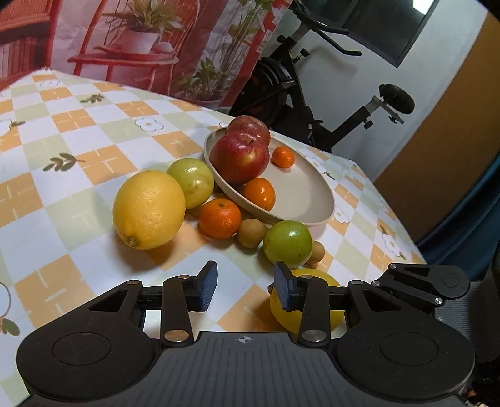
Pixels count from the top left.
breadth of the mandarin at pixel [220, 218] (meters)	0.037
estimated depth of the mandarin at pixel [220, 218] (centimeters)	19.8
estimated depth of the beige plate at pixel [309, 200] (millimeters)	329
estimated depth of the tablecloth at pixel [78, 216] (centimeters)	16.0
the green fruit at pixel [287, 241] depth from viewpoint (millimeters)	199
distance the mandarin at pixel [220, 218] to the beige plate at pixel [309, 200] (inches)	6.9
